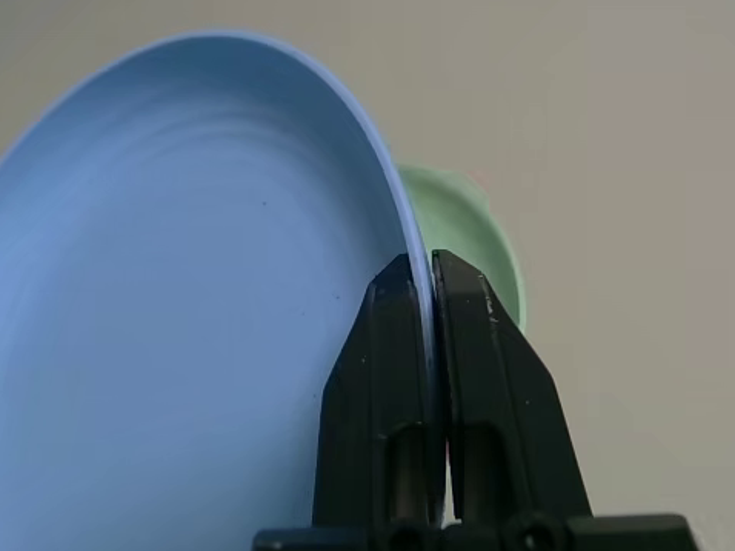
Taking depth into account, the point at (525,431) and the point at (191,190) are 13 cm apart.
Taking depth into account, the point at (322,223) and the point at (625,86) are 23 cm apart.
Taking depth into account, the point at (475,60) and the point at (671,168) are 14 cm apart.
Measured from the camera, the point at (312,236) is 16 cm away.
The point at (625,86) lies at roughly 31 cm from the camera.
